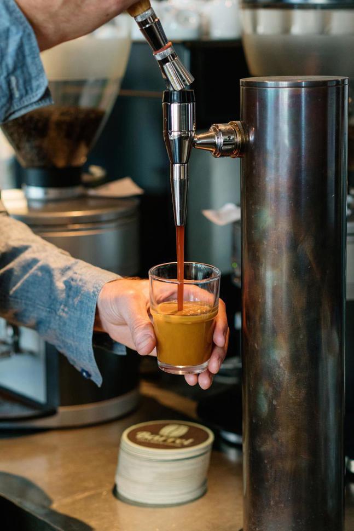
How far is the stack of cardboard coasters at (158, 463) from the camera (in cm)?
136.2
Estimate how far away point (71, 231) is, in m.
1.598
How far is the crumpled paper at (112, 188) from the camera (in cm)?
175.6
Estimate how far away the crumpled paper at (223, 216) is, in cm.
156.5
